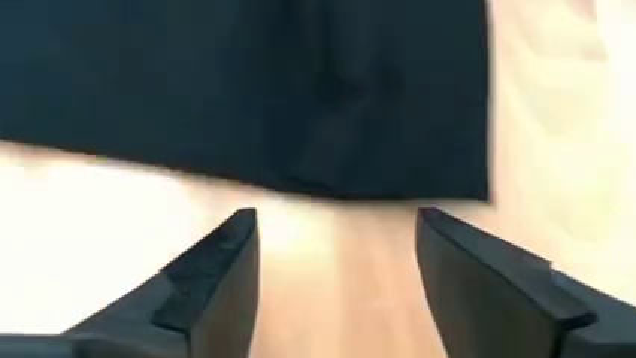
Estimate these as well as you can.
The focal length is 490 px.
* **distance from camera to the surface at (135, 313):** 6.1 centimetres
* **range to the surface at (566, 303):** 6.6 centimetres
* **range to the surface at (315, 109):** 15.0 centimetres
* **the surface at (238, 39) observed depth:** 15.3 centimetres
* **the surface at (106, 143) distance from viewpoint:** 14.1 centimetres
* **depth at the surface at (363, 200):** 14.5 centimetres
